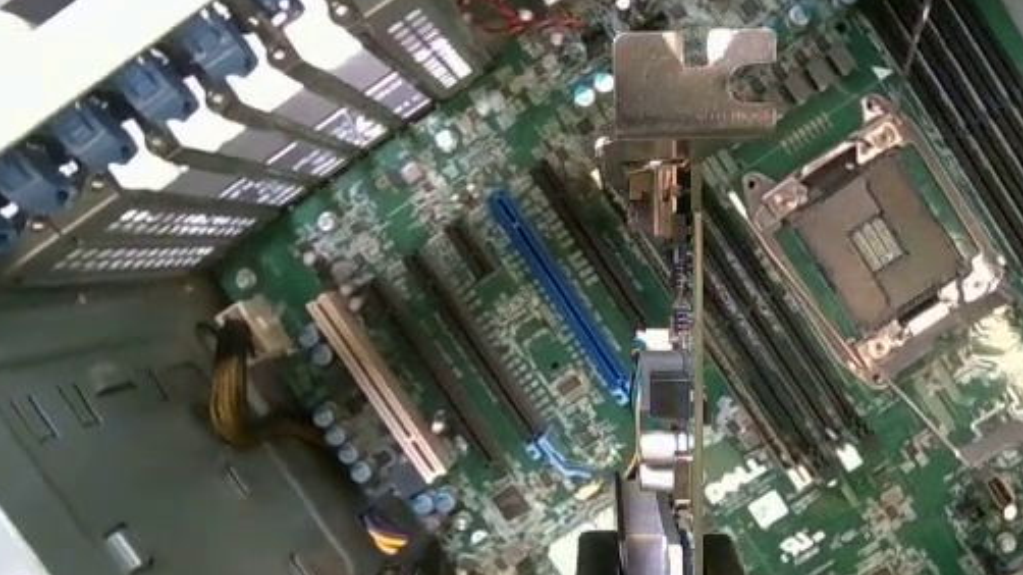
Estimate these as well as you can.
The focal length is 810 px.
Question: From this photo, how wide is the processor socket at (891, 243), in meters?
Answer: I'd say 0.076 meters.

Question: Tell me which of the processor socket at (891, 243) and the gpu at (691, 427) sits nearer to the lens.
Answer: The gpu is closer.

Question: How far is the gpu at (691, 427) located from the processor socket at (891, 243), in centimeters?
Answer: That's roughly 20.7 centimeters.

